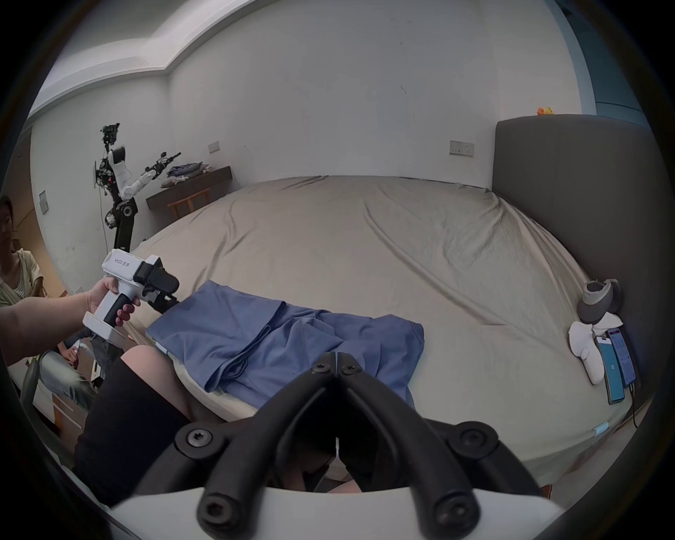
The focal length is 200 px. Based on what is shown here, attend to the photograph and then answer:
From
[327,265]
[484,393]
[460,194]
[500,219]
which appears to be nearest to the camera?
[484,393]

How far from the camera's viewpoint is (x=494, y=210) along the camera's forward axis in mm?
674

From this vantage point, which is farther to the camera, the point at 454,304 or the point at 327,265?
the point at 327,265

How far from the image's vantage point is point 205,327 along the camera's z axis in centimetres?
26.4

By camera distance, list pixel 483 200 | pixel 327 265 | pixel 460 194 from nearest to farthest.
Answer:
1. pixel 327 265
2. pixel 483 200
3. pixel 460 194

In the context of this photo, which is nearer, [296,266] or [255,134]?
[296,266]

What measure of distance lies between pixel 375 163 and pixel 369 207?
2.471 ft

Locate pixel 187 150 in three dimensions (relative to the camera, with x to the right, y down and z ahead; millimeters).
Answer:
(-1732, -1379, 1598)

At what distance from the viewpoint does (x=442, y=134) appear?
99.0 cm

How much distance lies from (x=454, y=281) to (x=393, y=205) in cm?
47.8

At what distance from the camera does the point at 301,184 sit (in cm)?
125.5

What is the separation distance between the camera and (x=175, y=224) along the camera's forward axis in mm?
941

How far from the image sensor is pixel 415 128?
1.03 meters

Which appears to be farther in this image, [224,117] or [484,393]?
[224,117]

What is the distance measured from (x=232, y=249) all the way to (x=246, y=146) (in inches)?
57.13

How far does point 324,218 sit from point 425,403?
605 millimetres

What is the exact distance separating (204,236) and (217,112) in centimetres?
159.3

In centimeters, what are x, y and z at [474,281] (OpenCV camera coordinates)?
(27.4, 2.3, 33.9)

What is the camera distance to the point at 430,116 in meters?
0.95

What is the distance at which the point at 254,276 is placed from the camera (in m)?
0.42

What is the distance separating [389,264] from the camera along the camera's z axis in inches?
16.30

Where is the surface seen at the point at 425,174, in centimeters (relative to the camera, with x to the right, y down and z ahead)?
(60.7, -66.1, 119.1)

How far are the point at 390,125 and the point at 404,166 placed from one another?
0.988 ft
